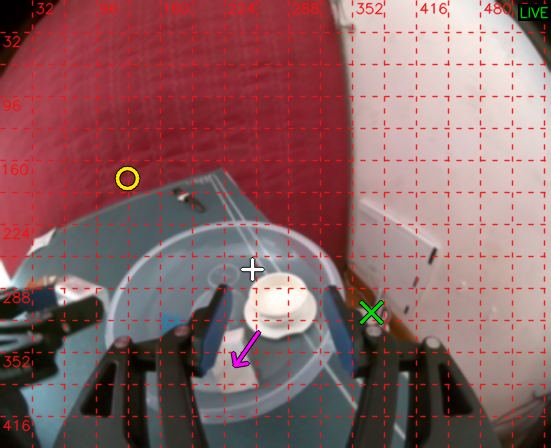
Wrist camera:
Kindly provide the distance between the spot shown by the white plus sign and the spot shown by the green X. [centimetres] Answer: ~86.2 cm.
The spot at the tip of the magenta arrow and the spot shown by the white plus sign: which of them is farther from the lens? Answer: The spot shown by the white plus sign.
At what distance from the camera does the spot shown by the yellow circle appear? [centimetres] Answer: ~51.4 cm.
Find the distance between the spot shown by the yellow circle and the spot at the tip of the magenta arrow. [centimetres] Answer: ~62.9 cm.
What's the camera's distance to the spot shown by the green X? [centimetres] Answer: ~88.4 cm.
